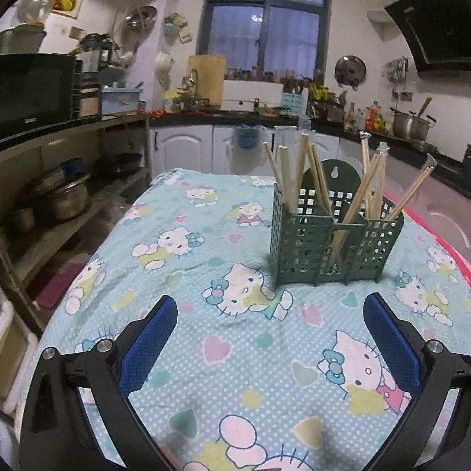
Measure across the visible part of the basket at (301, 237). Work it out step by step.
Physical size ≈ 17.5 cm
Edges: (334, 159), (337, 281)
Apparent size = √((337 − 334)² + (281 − 159)²) = 122 px
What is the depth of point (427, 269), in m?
0.36
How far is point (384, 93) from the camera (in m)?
1.52
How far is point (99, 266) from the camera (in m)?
0.29
